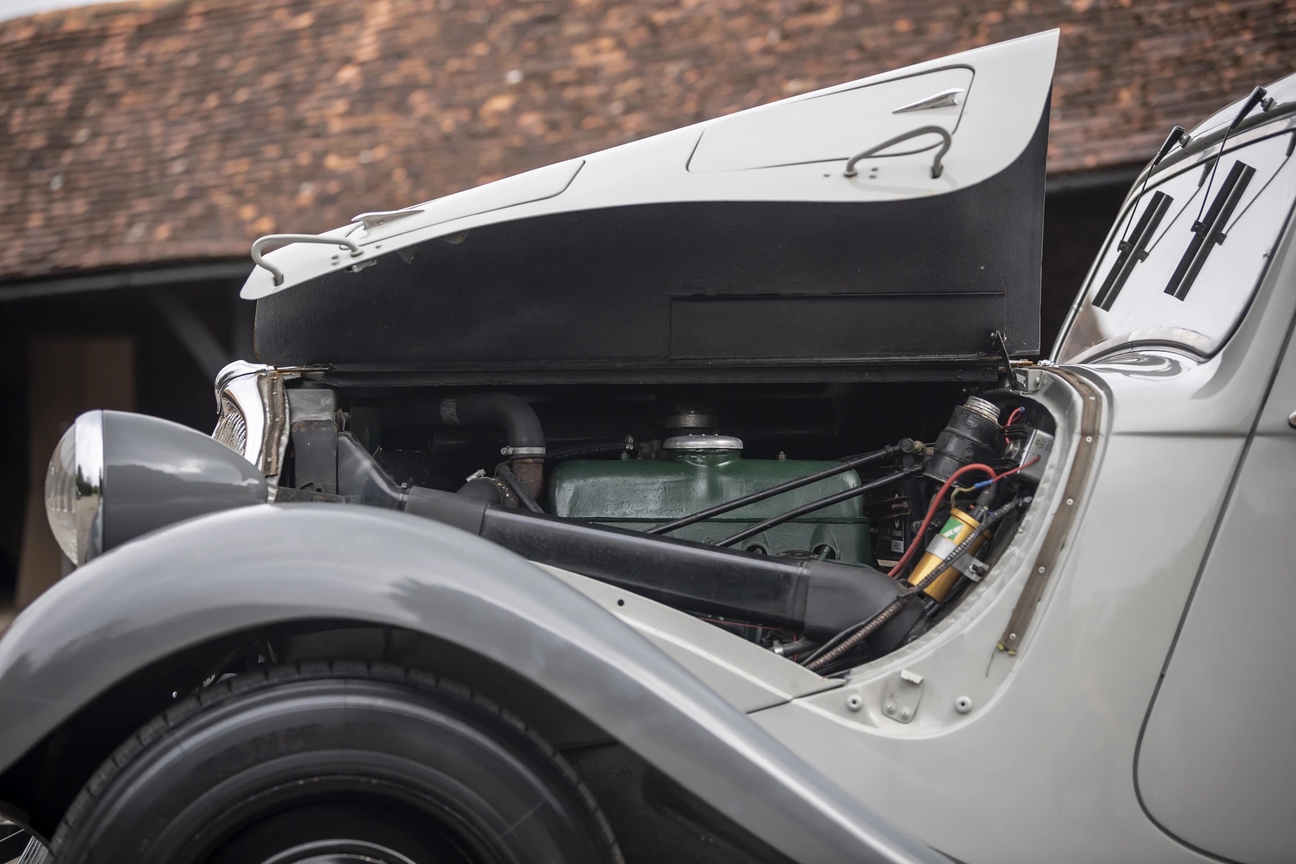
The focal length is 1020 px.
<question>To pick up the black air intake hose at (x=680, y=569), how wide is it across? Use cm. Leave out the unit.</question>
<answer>7.8</answer>
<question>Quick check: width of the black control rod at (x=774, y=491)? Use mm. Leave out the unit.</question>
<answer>12</answer>
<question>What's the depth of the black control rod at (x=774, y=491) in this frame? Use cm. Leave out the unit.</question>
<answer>137.2</answer>
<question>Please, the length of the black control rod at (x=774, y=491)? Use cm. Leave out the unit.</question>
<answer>35.2</answer>
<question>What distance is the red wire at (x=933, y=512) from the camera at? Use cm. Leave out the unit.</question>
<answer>129.3</answer>
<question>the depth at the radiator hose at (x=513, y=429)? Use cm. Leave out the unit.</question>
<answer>140.9</answer>
